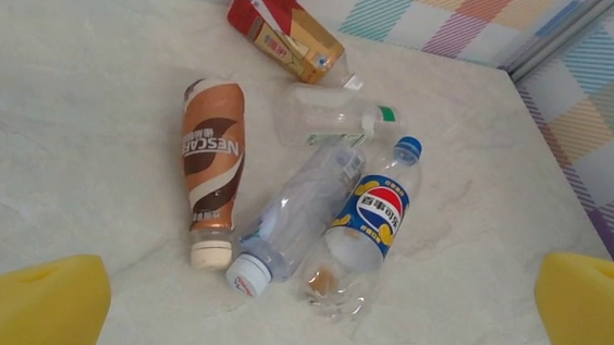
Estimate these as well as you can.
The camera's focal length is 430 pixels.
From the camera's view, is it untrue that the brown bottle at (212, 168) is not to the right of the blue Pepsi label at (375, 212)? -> no
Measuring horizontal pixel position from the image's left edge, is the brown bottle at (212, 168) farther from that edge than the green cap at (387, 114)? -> no
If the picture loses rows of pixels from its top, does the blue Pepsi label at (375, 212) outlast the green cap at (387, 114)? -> yes
